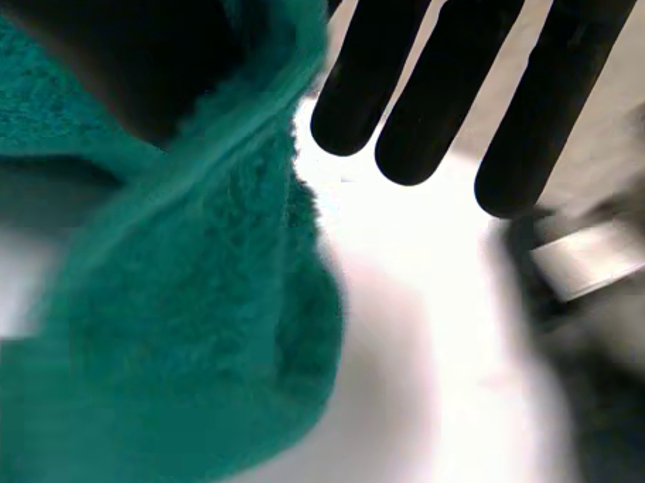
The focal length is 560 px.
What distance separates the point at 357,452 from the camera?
6.98 inches

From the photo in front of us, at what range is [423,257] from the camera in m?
0.317

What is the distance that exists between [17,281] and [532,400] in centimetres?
20.0

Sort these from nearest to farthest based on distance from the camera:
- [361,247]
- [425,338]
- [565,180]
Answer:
[425,338]
[361,247]
[565,180]

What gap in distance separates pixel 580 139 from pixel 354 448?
494 millimetres

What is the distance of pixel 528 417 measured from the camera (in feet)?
0.733

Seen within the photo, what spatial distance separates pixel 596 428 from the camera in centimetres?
19.5

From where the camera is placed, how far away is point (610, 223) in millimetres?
269

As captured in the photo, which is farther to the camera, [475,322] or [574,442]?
[475,322]

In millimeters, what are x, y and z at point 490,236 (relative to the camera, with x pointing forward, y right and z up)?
(385, 116, 4)

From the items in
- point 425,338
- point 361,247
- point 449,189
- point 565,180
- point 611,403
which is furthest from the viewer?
point 565,180

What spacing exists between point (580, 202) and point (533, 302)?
37.9cm

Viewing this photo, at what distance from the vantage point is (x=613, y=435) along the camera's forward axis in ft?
0.623

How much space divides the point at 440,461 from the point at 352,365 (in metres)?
0.046

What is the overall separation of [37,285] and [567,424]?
197 mm

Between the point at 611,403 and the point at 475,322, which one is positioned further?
the point at 475,322

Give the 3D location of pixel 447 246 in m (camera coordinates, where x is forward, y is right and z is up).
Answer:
(0.345, 0.078, -0.003)

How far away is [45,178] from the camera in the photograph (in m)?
0.236

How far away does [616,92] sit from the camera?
538 mm

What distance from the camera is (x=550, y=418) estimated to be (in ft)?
0.741

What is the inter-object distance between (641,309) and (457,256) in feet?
0.452

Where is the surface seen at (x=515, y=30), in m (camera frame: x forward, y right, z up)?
(0.525, 0.189, 0.207)

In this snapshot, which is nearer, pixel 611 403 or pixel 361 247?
pixel 611 403
